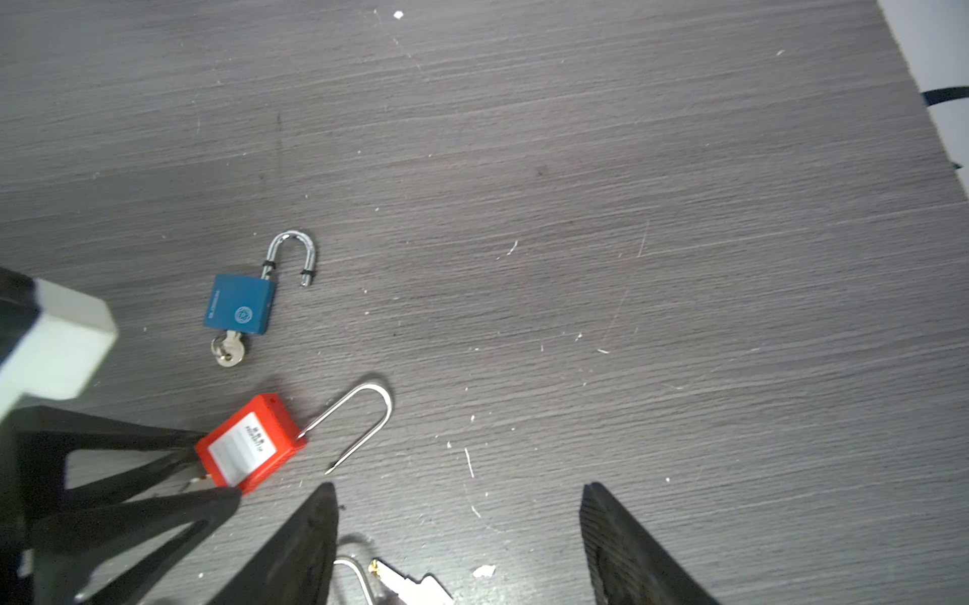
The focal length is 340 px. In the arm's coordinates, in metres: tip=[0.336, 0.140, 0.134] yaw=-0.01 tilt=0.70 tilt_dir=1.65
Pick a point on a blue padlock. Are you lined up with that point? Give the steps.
Blue padlock: at (240, 308)
Going straight down, the gripper lands at: (474, 436)
Gap right in the image ~ -0.150 m
Gap up in the image ~ 0.076 m
Image right, in the arm's axes = (cos(yaw), sin(yaw)) = (cos(-0.01), sin(-0.01)) = (1.000, -0.010)
Image up, in the arm's axes = (-sin(yaw), cos(yaw)) = (0.010, 1.000)
Move = gap right * image right + gap up * image up = -0.150 * (1.000, -0.010) + 0.076 * (0.010, 1.000) = (-0.149, 0.077) m
Target = tip + move = (0.336, 0.140) + (-0.149, 0.077) = (0.187, 0.217) m
Length of the move = sqrt((-0.149)**2 + 0.077**2) = 0.168 m
Lined up (within 0.02 m)? 0.168 >= 0.02, so no
